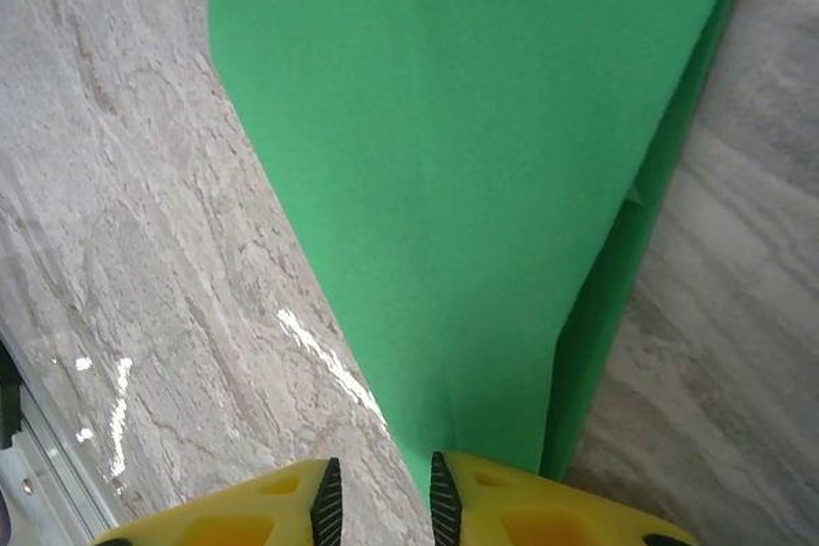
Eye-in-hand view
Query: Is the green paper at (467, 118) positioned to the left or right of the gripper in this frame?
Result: I'm going with right.
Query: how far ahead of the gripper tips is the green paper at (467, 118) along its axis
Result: Around 0.011 meters to go.
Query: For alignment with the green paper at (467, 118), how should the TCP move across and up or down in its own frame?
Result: Go 0.011 meters right and 0.060 meters up.
